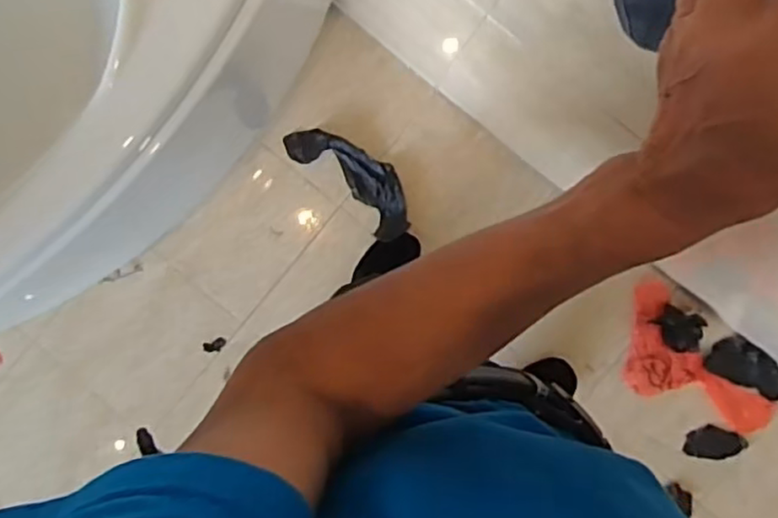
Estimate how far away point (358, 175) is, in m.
1.26
